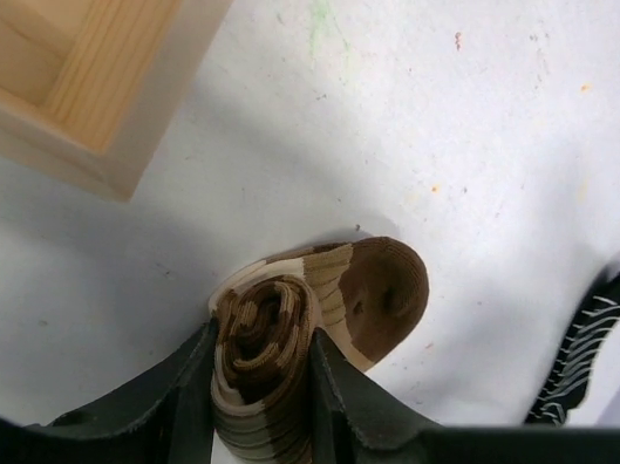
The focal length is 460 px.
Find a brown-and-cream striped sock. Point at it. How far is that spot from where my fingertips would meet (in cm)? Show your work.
Where the fingertips would meet: pixel (264, 335), depth ≈ 14.9 cm
Brown-and-cream striped sock: pixel (361, 290), depth ≈ 16.5 cm
Forward = object depth − fingertip depth = 16.5 − 14.9 = 1.6 cm
Right of the fingertips ≈ 3.4 cm
Down from the fingertips ≈ -1.4 cm
Straight-line distance = √(forward² + right² + down²) = √(1.6² + 3.4² + (-1.4)²) = 4.0 cm
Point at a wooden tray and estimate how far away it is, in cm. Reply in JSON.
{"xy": [67, 84], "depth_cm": 9.2}
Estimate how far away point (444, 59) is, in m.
0.16
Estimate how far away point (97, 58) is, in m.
0.08
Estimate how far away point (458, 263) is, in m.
0.23
